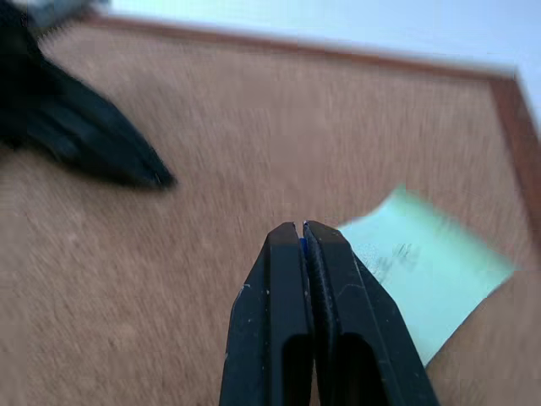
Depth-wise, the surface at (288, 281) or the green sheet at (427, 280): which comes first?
The surface at (288, 281).

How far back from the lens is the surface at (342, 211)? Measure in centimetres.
15 cm.

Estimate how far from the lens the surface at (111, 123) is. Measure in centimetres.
14 cm.

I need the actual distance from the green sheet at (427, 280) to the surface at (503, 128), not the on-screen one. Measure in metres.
0.11 m.

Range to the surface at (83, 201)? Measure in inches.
6 in.

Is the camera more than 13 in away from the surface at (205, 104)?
Nope.

